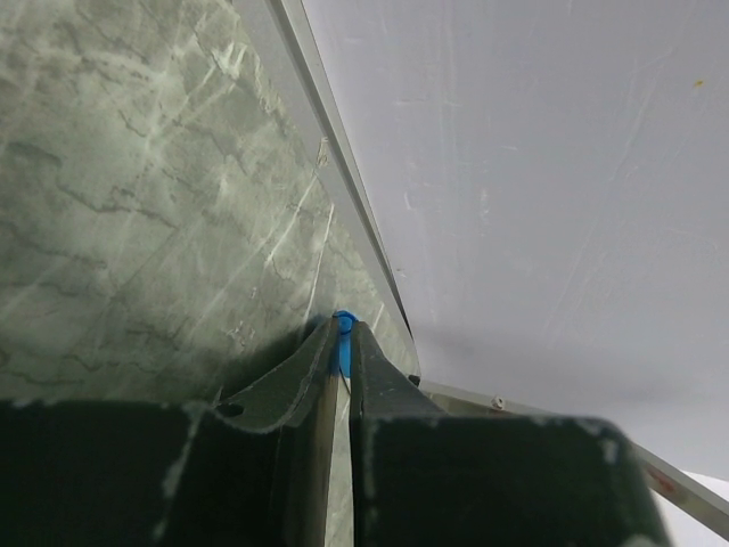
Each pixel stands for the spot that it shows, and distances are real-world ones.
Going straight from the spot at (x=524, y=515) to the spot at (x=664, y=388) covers 17 inches.
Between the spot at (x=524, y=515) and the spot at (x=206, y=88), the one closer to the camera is the spot at (x=524, y=515).
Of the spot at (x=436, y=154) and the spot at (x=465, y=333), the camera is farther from the spot at (x=465, y=333).
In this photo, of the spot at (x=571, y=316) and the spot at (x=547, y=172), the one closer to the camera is the spot at (x=547, y=172).
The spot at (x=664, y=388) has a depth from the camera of 15 inches.
